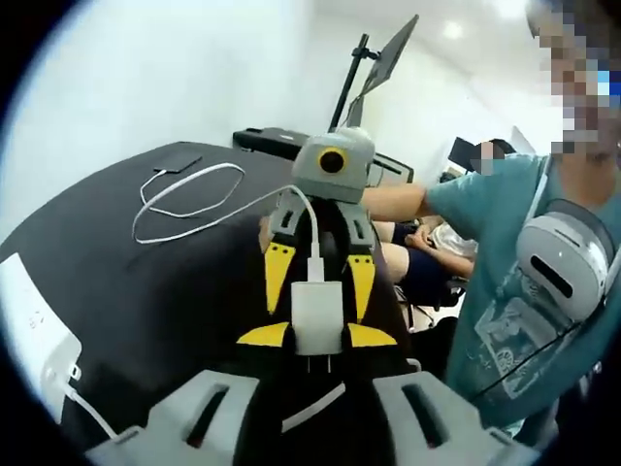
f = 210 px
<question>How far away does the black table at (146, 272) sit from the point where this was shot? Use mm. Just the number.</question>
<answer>158</answer>
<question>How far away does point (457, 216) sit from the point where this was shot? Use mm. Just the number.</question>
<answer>332</answer>
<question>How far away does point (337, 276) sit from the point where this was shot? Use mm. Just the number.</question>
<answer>253</answer>
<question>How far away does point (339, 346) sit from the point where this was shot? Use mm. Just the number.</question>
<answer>101</answer>
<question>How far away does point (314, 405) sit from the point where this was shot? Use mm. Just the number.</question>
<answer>100</answer>
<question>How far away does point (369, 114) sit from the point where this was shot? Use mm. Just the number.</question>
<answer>1961</answer>
